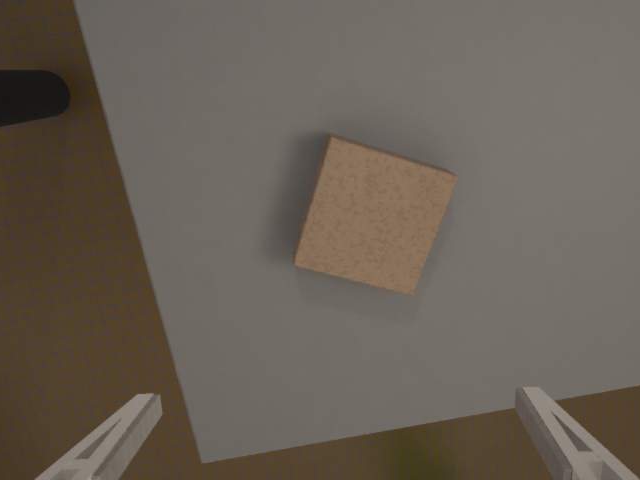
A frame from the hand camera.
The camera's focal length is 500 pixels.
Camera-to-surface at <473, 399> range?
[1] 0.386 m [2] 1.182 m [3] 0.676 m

1

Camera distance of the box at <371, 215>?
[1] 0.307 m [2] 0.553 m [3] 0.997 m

1

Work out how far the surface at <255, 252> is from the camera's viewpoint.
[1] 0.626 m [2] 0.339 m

2

